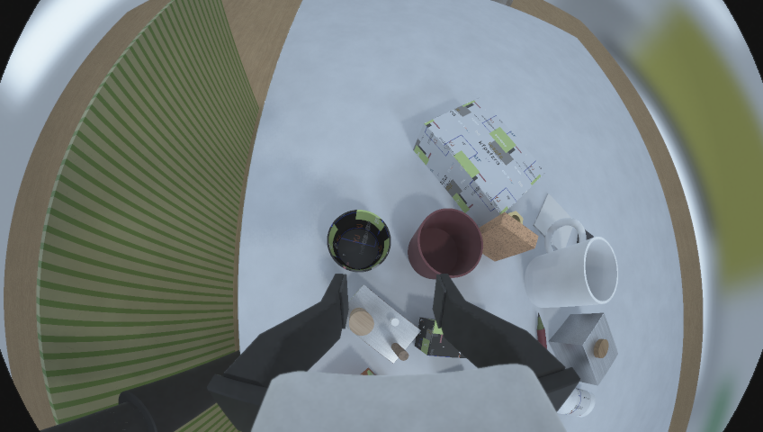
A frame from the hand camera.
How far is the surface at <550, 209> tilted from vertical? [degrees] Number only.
90

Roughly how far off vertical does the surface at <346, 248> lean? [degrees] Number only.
90

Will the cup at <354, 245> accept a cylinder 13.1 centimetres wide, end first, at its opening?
no

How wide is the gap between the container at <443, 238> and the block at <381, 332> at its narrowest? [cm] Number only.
5.0

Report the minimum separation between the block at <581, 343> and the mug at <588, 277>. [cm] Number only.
4.1

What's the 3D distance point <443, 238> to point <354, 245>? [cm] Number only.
10.7

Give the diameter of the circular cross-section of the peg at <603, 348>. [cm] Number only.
2.6

